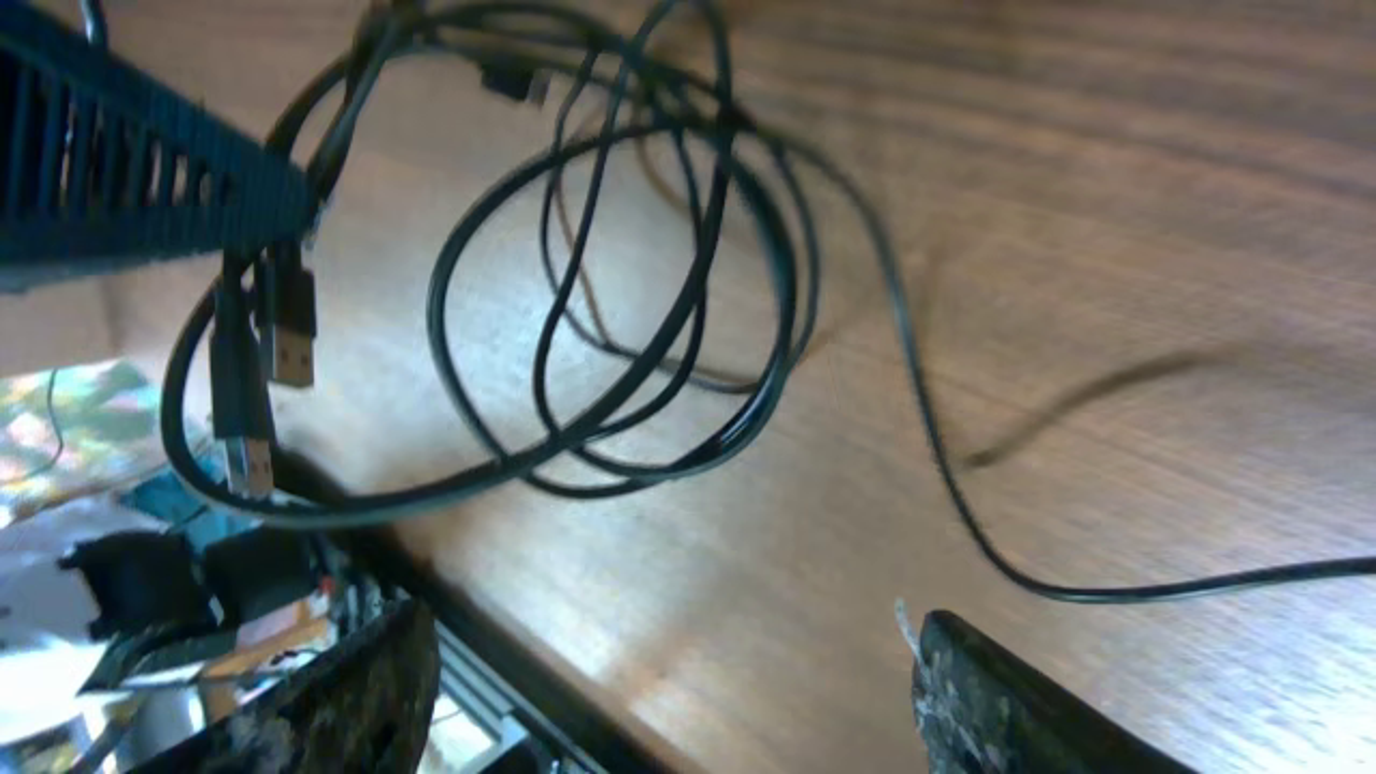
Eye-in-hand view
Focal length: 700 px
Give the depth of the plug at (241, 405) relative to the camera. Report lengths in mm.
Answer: 155 millimetres.
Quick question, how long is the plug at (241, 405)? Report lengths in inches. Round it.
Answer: 2 inches.
